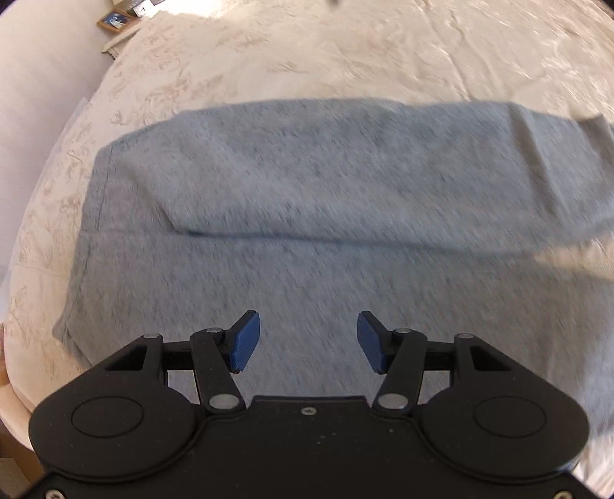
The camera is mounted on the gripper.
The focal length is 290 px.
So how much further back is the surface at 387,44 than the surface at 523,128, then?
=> Approximately 99 millimetres
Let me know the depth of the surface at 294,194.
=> Approximately 245 millimetres
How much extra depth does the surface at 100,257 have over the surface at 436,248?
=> Approximately 88 millimetres
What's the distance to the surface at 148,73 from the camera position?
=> Approximately 481 millimetres
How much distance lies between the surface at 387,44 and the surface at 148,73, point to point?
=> Approximately 513 millimetres
